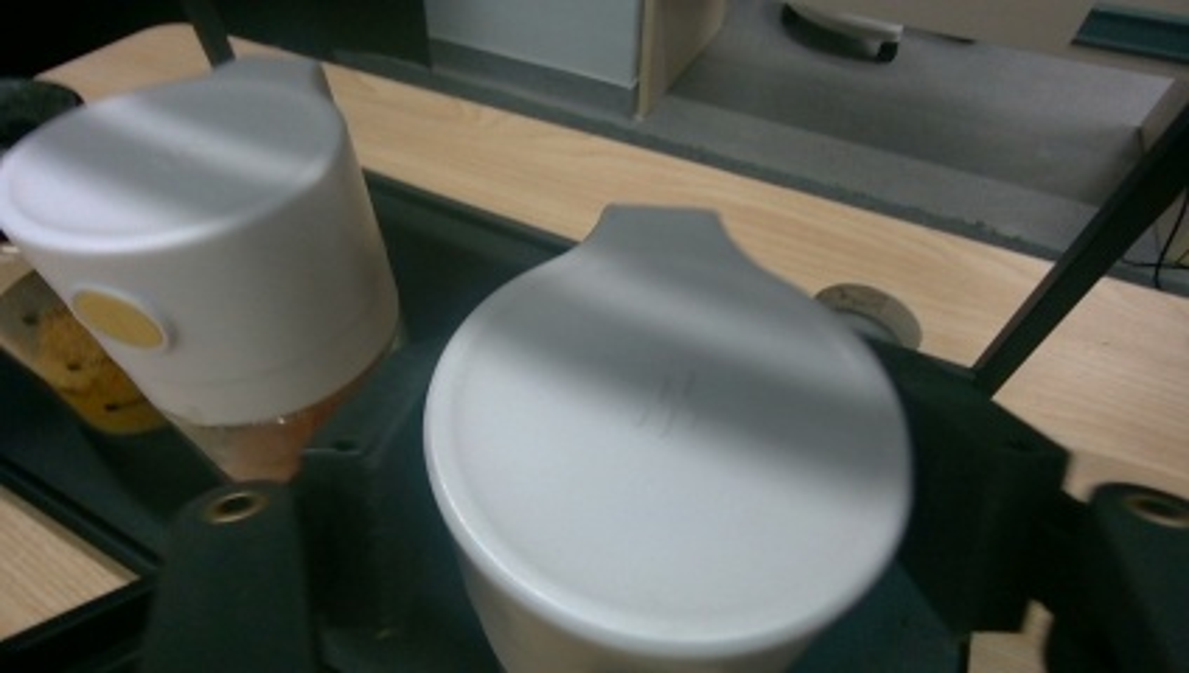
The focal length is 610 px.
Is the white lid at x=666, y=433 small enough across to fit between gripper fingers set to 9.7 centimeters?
yes
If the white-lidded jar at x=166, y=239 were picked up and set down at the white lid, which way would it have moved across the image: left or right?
right
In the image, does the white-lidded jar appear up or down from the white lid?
up
